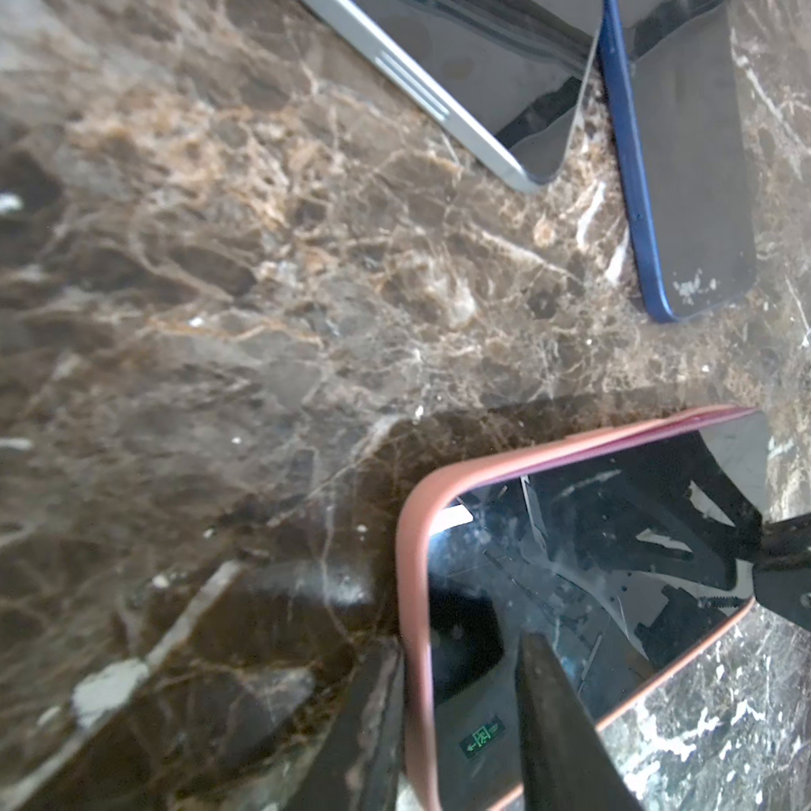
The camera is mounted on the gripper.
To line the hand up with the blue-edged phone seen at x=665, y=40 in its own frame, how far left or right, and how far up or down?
right: 6.9 cm / up: 12.1 cm
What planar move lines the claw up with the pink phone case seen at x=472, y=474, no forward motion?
right: 0.4 cm / up: 3.3 cm
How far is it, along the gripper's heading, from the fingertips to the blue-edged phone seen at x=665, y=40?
~11.9 cm
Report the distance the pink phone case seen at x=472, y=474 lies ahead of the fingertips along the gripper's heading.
~1.8 cm
